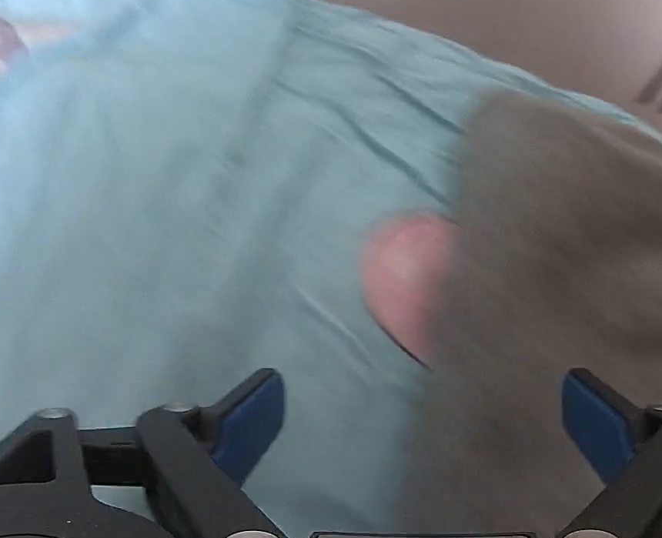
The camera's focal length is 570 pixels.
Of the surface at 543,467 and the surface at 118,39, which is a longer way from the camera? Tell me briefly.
I think the surface at 118,39.

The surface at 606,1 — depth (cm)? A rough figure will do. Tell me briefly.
Around 105 cm.

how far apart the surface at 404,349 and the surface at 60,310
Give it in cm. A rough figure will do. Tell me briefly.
They're about 12 cm apart.

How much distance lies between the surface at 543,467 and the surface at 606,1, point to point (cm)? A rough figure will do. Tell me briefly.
That's roughly 120 cm.

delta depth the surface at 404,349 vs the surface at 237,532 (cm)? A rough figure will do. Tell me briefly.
Around 14 cm deeper.

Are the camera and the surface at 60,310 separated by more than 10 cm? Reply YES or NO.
YES

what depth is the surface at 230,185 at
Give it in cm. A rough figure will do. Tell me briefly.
24 cm.

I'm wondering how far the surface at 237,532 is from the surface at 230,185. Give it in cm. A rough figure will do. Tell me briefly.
Estimated: 18 cm.

